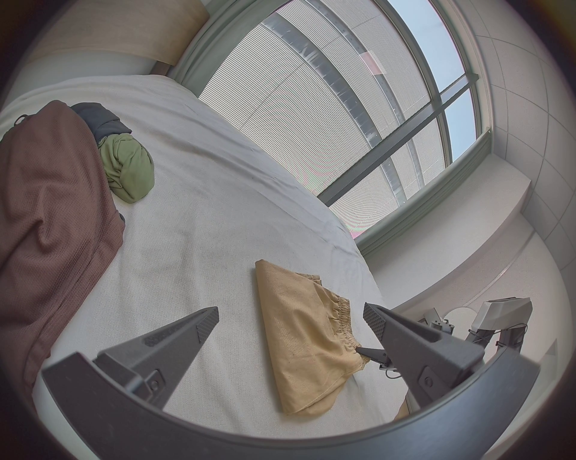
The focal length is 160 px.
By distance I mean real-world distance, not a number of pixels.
I'd like to know the distance between the spot at pixel 286,202 and the spot at pixel 292,170. A rough figure will do.
Answer:
about 0.78 m
Please tell me the depth of the spot at pixel 339,353 as seen from the camera. A rough figure will do.
Answer:
about 0.24 m
I want to know how far the spot at pixel 286,202 is from the camera. A rough figure will do.
Answer:
about 0.65 m
please estimate depth for the spot at pixel 178,125
A rough figure will do.
Answer:
about 0.36 m
Is the spot at pixel 292,170 set back farther from the camera than the spot at pixel 311,369? True or false?
Answer:
true
What distance is the spot at pixel 252,363 from the camera at? A rough figure will do.
Answer:
about 0.17 m
how far between the spot at pixel 311,369 and the spot at pixel 343,222
A rough figure will do.
Answer:
about 1.54 m
Please estimate how far the spot at pixel 178,125 lies from the spot at pixel 252,363. A rough figure will do.
Answer:
about 0.62 m
